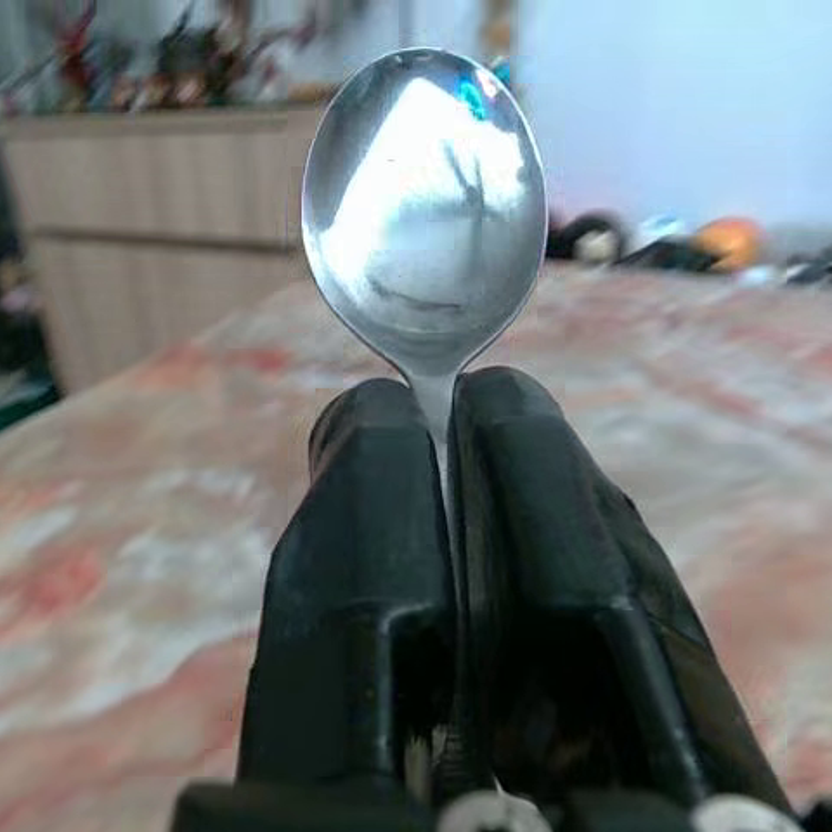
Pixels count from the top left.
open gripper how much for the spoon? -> My estimate is 0.041 m.
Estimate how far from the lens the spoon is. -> Roughly 0.111 m.
